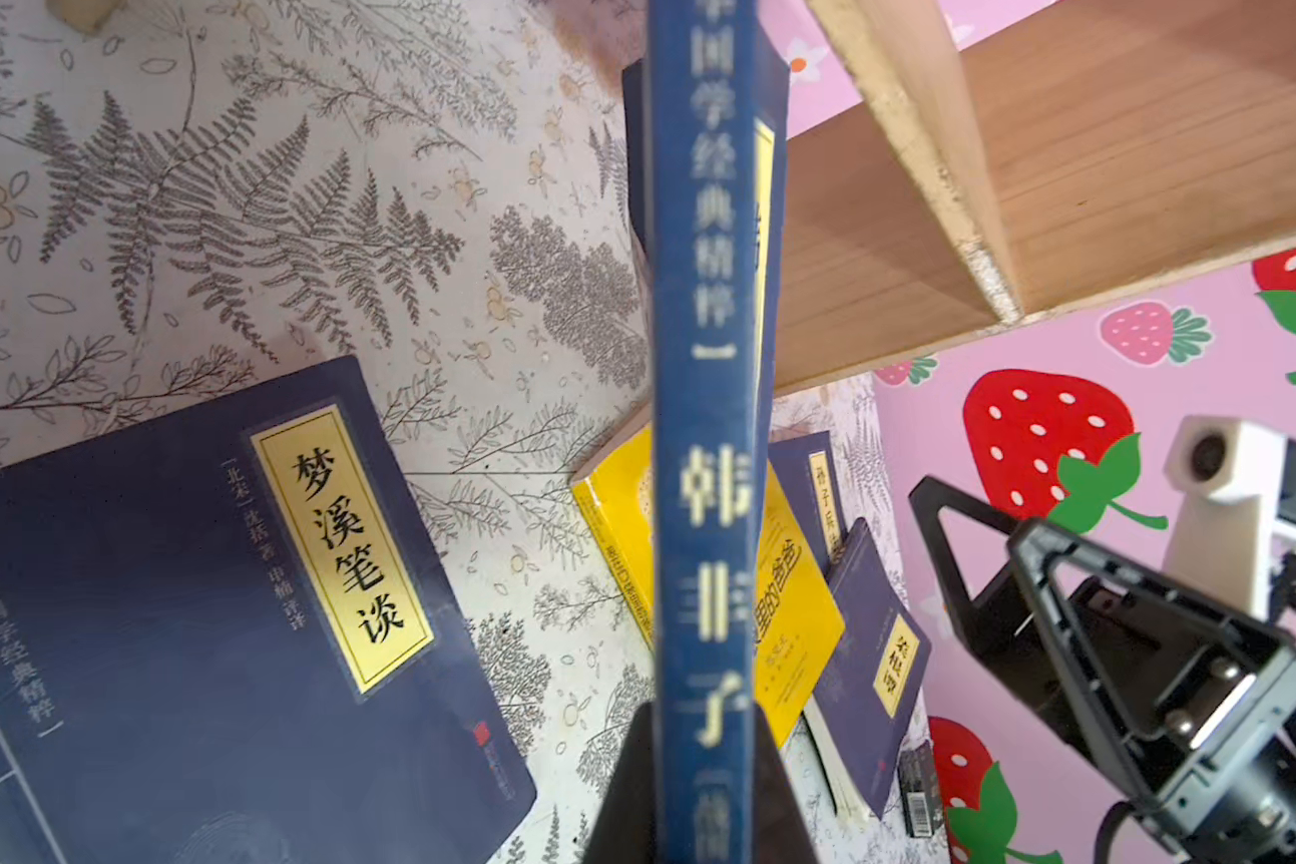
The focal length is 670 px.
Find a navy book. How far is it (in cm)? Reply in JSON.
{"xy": [169, 619], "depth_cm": 20.0}
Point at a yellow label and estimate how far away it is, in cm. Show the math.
Location: (357, 569)
Edge pixels: (292, 420), (397, 666)
Span in pixels = sqrt((397 - 292)**2 + (666 - 420)**2) = 267 px
Physical span ~ 9.2 cm
Distance from the camera = focal length * physical span / span in pixels = 670 * 9.2 / 267 = 23.1 cm
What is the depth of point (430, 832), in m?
0.243
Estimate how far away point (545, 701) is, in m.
0.312
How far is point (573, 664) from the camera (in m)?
0.331
